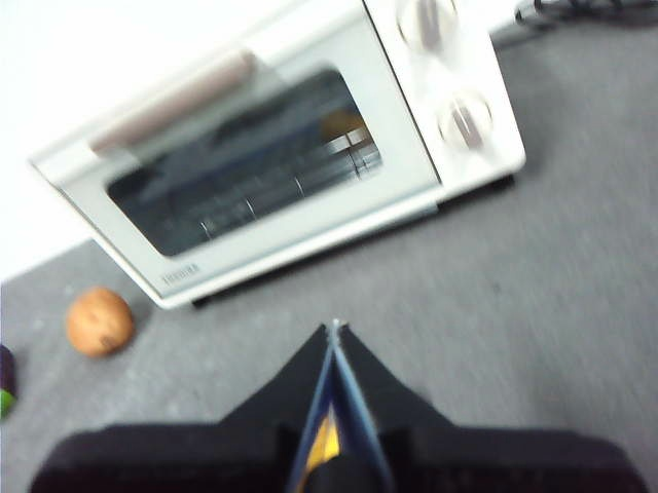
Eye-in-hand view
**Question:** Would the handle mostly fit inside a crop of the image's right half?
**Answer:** No

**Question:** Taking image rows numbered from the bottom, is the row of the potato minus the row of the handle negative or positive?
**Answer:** Negative

